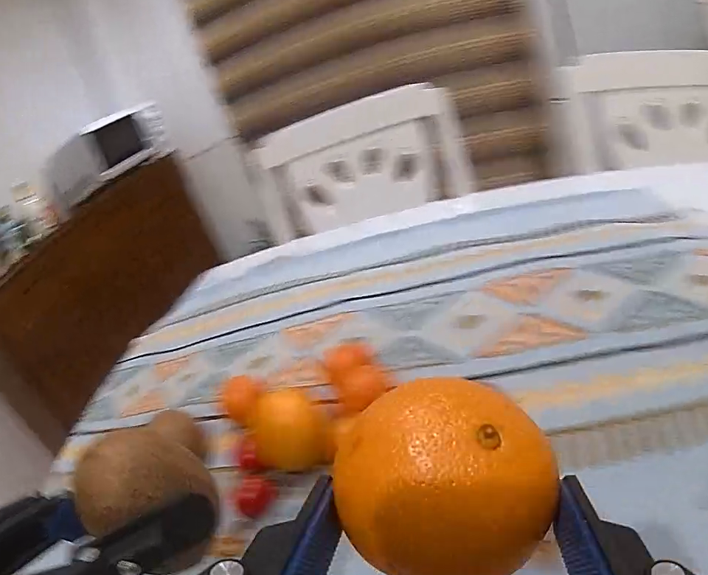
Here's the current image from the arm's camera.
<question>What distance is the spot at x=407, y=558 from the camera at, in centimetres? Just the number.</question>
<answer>9</answer>
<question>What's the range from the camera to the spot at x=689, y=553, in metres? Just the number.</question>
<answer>0.14</answer>
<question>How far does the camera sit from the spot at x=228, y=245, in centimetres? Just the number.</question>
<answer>223</answer>
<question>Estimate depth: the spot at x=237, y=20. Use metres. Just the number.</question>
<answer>1.69</answer>
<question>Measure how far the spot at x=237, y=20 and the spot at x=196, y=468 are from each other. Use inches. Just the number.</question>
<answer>80</answer>
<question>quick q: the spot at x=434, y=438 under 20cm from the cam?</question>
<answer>Yes.</answer>
